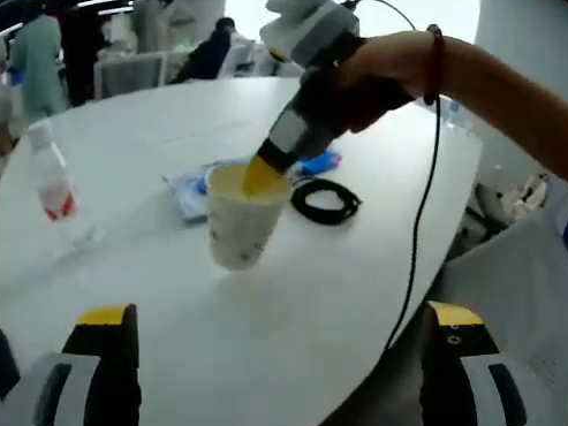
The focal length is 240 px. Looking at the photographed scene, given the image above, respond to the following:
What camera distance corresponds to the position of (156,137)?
50.5cm

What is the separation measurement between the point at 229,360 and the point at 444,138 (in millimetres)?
1229

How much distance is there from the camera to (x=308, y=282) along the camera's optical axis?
0.915 feet

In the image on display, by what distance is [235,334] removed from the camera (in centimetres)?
21.7

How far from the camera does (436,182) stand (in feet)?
1.807

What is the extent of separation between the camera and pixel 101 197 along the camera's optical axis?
0.325 m

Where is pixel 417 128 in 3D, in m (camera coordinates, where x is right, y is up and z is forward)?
(0.627, 0.389, 0.971)

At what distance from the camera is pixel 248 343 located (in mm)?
211

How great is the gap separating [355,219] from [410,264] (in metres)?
0.115

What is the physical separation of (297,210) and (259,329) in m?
0.195

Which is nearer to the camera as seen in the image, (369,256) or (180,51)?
(369,256)

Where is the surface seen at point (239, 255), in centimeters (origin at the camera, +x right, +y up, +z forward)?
(-4.0, -3.7, 21.2)

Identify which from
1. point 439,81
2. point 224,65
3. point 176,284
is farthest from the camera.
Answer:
point 224,65

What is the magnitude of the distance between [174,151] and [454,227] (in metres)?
0.601

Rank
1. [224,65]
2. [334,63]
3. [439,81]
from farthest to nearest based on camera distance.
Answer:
[224,65] → [334,63] → [439,81]

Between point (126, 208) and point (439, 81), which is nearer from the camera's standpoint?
point (439, 81)

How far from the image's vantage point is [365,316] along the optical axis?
25.1 centimetres

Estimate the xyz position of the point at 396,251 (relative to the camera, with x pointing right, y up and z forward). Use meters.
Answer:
(0.170, -0.059, 0.338)

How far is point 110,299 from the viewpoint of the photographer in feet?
0.682

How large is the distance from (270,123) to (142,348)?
0.613 meters

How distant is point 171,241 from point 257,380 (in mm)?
200

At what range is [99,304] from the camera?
0.199 metres

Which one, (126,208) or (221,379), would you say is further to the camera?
(126,208)
